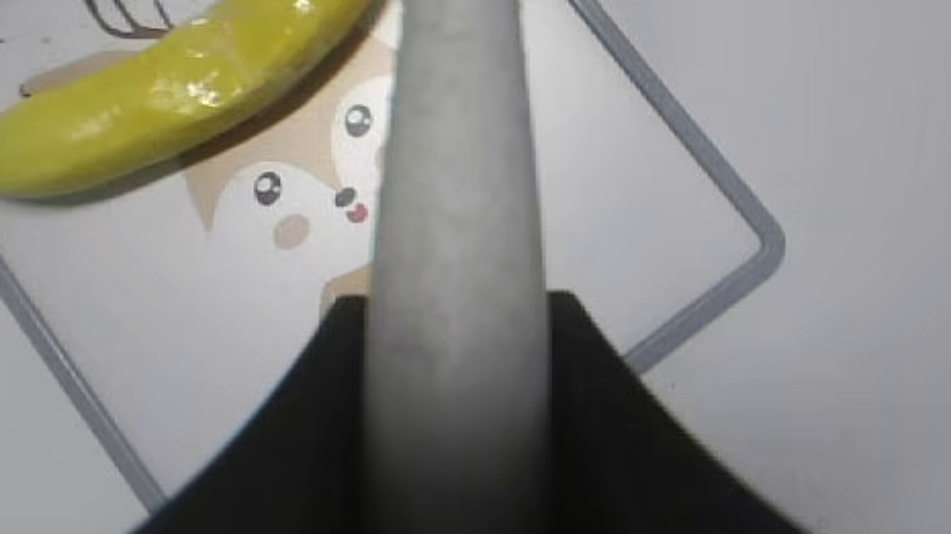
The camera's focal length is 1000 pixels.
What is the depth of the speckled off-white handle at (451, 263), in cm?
9.7
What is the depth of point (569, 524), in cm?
8.6
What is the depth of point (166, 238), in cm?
34.3
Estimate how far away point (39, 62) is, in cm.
35.5
